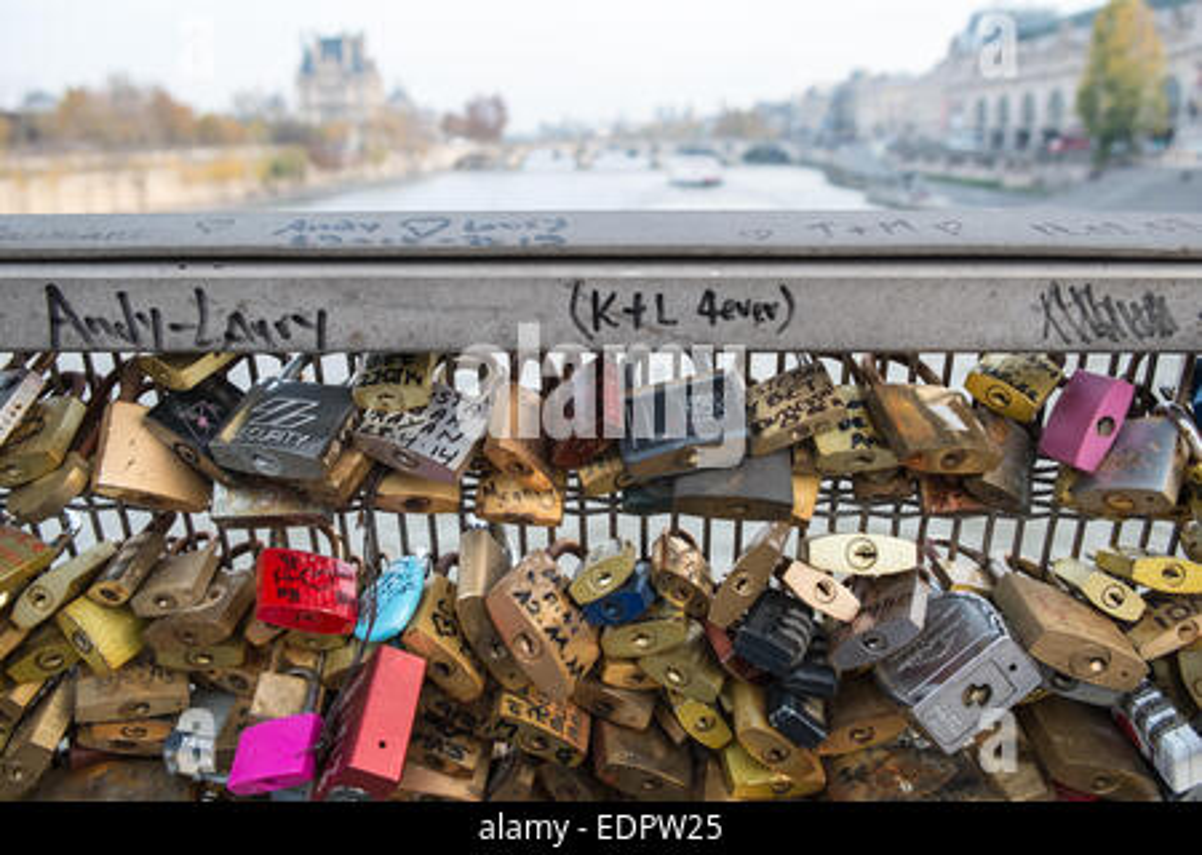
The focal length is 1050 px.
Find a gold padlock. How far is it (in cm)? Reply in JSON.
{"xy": [476, 594], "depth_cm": 42.4}
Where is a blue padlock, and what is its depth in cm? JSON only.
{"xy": [391, 599], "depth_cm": 44.5}
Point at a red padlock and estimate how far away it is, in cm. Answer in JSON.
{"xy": [372, 728], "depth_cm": 40.8}
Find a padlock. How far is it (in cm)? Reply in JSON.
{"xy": [960, 671], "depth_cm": 41.0}
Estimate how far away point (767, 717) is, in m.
0.440
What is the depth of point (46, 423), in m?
0.410
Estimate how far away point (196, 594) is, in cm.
43.1
